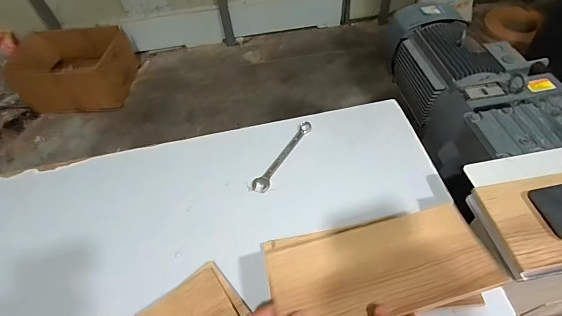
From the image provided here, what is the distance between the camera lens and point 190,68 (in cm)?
227.4

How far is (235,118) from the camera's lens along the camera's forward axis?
6.902 feet

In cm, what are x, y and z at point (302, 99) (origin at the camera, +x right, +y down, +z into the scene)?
(14.5, -38.6, 221.8)

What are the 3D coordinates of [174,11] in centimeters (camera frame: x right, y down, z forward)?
(-74.7, -102.9, 234.9)

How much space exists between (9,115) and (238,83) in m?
1.457

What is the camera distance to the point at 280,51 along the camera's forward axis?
252.3 cm

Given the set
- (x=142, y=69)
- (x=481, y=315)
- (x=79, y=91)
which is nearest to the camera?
(x=481, y=315)

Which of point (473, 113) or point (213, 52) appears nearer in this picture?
point (473, 113)

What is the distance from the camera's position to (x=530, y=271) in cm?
44.4

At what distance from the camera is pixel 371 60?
2266 mm

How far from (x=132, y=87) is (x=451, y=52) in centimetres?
199.9

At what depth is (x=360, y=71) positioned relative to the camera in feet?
7.423

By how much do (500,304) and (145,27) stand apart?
258.7 cm

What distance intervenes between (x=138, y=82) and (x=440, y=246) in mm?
2224

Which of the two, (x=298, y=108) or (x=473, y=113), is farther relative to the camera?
(x=298, y=108)

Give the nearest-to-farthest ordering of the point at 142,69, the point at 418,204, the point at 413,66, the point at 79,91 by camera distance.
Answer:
the point at 418,204 → the point at 413,66 → the point at 79,91 → the point at 142,69

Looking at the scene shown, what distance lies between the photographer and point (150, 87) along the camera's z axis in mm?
2233

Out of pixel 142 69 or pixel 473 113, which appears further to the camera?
pixel 142 69

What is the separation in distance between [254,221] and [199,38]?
7.281ft

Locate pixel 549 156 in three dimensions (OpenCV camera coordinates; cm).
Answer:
(46.4, -0.2, 57.7)

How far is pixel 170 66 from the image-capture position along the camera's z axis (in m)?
2.316

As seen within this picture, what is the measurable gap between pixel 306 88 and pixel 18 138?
1.877 metres

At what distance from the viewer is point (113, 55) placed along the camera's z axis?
2.139 meters
